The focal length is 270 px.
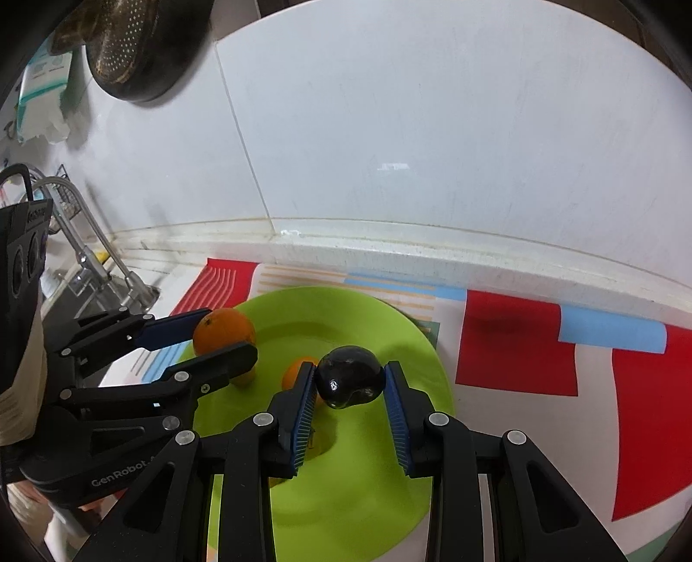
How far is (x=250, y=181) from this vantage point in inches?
8.51

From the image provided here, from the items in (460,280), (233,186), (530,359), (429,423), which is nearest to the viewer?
(429,423)

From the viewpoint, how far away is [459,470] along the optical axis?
0.054m

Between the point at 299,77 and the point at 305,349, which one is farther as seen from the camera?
the point at 305,349

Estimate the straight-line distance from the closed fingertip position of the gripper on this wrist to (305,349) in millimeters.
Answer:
76

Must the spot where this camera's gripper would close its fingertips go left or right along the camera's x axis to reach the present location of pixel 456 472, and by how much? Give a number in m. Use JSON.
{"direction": "right", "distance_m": 0.026}

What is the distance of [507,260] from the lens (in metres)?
0.177

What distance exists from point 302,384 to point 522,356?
15.8 centimetres

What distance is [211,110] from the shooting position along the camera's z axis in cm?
16.5

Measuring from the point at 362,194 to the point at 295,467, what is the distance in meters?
0.184

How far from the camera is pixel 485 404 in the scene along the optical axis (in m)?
0.150

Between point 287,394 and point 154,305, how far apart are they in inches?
12.16

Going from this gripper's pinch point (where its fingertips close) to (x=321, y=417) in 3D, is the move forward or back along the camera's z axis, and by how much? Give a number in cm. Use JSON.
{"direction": "forward", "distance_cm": 3.0}

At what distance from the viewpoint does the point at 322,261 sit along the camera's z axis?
24.0cm

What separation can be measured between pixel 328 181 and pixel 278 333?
0.127 metres

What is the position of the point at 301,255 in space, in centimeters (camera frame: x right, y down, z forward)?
(-4.5, -3.9, 24.4)

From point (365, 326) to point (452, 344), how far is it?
0.215ft

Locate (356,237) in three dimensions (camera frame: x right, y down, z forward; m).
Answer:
(0.005, -0.051, 0.223)

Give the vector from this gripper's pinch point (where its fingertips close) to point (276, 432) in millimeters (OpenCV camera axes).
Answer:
(-25, 6, -55)

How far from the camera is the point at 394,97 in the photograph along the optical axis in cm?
13.0

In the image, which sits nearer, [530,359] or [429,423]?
[429,423]

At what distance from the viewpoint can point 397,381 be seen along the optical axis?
0.331 ft

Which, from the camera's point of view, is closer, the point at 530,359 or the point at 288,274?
the point at 530,359

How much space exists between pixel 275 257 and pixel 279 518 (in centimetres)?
22.5

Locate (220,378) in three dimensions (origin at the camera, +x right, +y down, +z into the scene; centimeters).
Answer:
(-6.1, 3.8, 11.0)

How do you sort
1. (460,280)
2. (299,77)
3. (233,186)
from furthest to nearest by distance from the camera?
(233,186) > (460,280) > (299,77)

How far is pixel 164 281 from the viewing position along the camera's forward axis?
0.321 metres
